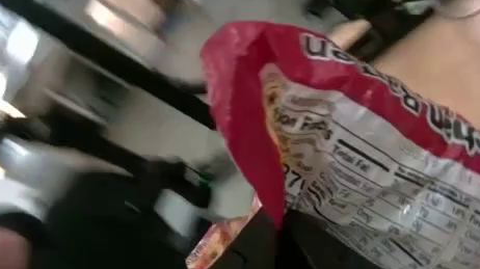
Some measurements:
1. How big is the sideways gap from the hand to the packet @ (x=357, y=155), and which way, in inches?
right by 0.9 inches
